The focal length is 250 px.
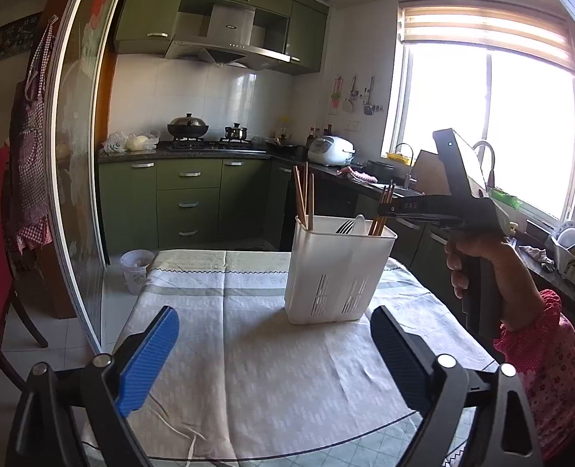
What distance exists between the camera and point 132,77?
1447 mm

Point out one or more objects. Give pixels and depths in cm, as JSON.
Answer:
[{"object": "white slotted plastic caddy", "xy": [339, 274], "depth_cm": 34.0}]

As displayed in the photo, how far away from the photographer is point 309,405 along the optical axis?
9.43 inches

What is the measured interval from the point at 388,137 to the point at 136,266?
197.4cm

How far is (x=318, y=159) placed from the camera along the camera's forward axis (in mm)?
1668

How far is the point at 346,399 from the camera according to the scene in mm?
251

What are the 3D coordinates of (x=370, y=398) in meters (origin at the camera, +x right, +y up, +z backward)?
(0.108, -0.206, -0.253)

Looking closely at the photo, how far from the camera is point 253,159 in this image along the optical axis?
1809 mm

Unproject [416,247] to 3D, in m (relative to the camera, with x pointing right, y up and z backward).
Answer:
(0.562, -0.056, -0.988)

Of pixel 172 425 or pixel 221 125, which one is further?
pixel 221 125

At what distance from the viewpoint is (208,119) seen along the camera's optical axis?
6.473 ft

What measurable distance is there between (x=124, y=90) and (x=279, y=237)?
1.79 m

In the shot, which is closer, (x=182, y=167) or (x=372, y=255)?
(x=372, y=255)

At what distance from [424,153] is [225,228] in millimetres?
1572

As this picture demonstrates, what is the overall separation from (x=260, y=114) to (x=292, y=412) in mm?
2436

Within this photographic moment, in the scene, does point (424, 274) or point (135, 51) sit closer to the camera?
point (424, 274)

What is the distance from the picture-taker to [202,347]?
0.967 feet

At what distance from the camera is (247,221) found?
2.02 m
